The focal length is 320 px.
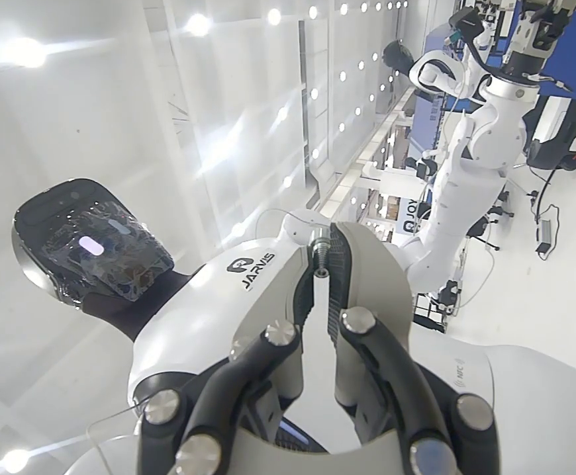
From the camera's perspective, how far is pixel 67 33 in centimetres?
253.5

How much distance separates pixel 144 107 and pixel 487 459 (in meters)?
3.707

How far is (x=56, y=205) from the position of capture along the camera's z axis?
18.71 inches

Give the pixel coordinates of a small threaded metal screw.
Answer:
(321,249)

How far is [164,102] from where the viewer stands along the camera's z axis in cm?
333.0

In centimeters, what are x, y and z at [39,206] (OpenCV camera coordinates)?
(-35.1, -4.6, 46.1)

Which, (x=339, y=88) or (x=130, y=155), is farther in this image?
(x=339, y=88)

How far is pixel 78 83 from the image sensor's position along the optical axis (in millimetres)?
2715

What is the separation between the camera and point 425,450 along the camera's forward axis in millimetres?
56

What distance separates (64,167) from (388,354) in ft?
11.134

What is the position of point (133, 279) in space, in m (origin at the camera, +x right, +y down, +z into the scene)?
(-0.224, 0.061, 0.482)

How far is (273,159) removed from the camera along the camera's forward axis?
16.319 feet

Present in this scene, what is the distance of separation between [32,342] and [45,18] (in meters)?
2.708

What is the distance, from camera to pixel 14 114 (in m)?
2.430

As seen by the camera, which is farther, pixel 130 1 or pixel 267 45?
pixel 267 45

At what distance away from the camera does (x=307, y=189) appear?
5.929 metres

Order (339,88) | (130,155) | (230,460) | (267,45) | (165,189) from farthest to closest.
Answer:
(339,88), (267,45), (165,189), (130,155), (230,460)

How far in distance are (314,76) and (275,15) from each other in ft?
4.119
